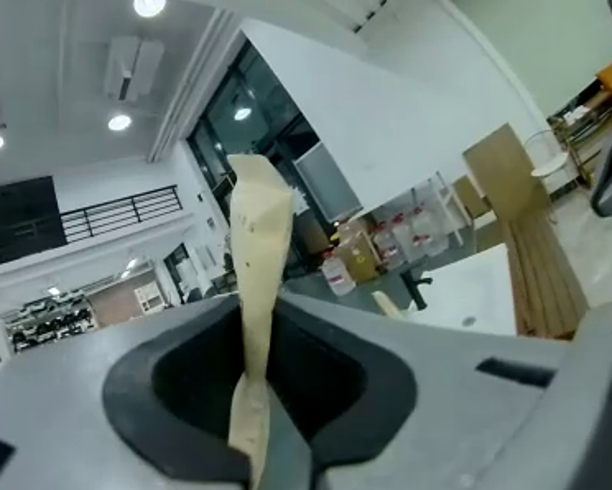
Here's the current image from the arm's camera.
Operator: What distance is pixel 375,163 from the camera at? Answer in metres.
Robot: 3.345
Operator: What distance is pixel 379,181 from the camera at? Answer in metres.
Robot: 3.437
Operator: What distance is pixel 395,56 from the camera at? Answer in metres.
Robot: 2.522
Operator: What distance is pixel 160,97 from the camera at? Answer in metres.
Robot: 4.918
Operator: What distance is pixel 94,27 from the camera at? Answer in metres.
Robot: 2.312
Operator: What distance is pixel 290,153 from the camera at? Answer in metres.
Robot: 4.453
